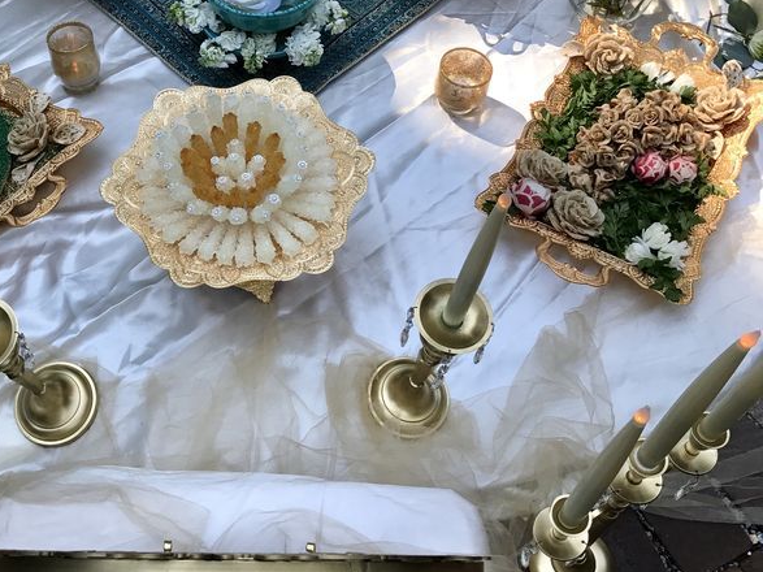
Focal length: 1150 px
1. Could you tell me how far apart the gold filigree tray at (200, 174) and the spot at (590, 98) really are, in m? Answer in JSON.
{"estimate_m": 0.51}
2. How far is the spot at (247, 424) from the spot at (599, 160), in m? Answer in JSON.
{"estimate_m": 0.52}
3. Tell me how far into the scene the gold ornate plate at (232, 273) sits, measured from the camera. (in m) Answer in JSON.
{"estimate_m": 1.32}
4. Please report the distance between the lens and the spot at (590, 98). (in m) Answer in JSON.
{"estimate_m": 1.45}
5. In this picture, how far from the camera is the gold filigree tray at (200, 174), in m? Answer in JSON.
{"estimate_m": 1.33}
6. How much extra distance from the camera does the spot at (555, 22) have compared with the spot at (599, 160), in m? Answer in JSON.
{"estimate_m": 0.29}
